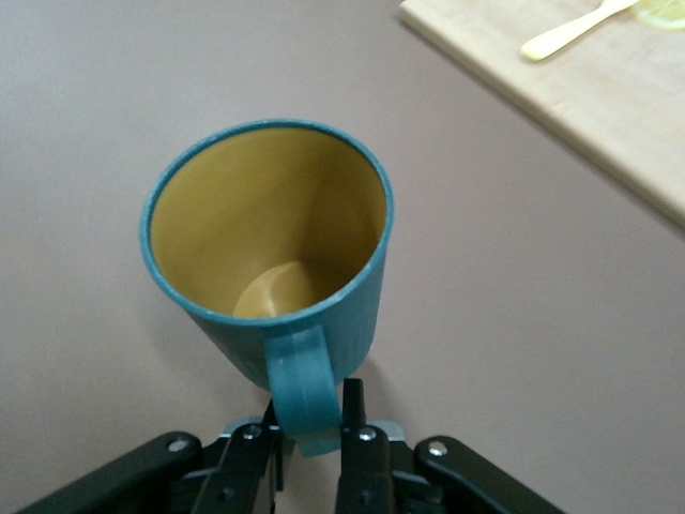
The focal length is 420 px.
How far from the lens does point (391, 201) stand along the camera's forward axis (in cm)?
13.6

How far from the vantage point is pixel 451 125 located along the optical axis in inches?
13.40

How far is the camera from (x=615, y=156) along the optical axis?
309 millimetres

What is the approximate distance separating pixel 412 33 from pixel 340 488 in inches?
16.31

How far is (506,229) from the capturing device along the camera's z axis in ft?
0.962

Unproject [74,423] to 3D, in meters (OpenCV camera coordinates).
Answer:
(-0.157, 0.094, 0.238)

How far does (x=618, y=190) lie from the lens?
307 millimetres

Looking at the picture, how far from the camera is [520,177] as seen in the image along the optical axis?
0.315 metres

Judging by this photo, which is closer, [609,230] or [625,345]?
[625,345]

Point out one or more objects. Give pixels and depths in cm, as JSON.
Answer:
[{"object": "cup", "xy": [268, 246], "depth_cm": 21.0}]

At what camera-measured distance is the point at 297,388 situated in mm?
116

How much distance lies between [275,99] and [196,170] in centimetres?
23.2

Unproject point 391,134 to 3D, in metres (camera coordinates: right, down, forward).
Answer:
(0.037, -0.103, 0.337)

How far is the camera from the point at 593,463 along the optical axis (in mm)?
225

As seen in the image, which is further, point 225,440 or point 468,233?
point 468,233

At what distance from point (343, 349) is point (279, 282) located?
0.084 m

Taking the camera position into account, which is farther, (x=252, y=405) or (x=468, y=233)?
(x=468, y=233)

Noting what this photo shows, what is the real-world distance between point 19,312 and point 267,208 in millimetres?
204
